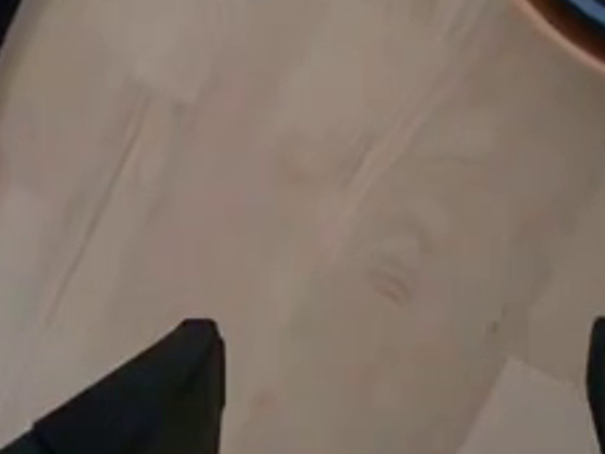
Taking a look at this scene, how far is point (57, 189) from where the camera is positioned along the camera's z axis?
419 mm

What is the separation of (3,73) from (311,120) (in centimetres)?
18.2

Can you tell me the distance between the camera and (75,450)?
0.233 feet

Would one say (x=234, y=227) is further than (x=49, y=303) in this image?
No

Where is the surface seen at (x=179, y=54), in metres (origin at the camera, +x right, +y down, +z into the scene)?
(-0.055, -0.078, 0.390)

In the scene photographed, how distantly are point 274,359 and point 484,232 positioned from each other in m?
0.102

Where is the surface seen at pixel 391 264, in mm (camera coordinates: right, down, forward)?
(35, 14, 334)

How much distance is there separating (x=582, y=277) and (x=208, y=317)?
15.9 cm

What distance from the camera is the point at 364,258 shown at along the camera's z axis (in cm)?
34.0

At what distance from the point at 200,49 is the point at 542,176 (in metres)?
0.165

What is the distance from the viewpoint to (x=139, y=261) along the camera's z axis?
0.392 m

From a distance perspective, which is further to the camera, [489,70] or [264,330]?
[264,330]

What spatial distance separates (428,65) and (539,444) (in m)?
0.148

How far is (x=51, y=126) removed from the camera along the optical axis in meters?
0.423

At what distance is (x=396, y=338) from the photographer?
0.331 metres

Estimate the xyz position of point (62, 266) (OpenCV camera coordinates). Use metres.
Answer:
(-0.114, 0.019, 0.414)

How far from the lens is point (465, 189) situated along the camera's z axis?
1.056ft

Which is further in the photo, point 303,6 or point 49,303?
point 49,303

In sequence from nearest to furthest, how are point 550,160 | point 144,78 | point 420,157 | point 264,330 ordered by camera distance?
point 550,160 → point 420,157 → point 264,330 → point 144,78

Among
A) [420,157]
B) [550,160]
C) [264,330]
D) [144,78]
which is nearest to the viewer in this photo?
[550,160]

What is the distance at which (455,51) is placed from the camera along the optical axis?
328 millimetres

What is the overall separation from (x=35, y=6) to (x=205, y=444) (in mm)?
385

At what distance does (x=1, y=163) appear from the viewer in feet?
1.438
